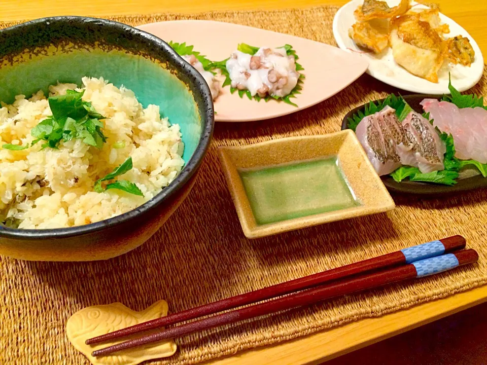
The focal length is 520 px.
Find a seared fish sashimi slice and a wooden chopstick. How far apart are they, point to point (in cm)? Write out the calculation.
Seared fish sashimi slice: pixel (381, 140), depth ≈ 34.1 cm
Wooden chopstick: pixel (308, 297), depth ≈ 26.7 cm
Offset across the image ≈ 10.3 cm
Depth offset = 34.1 - 26.7 = 7.4 cm
Total distance = √(offset across the image² + depth offset²) = √(10.3² + 7.4²) = 12.7 cm
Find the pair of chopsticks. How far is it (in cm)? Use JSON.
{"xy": [302, 290], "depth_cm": 27.4}
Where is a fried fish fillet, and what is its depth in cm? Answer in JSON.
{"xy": [417, 46], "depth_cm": 40.1}
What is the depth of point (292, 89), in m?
0.368
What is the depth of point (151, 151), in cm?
26.2
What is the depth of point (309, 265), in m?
0.289
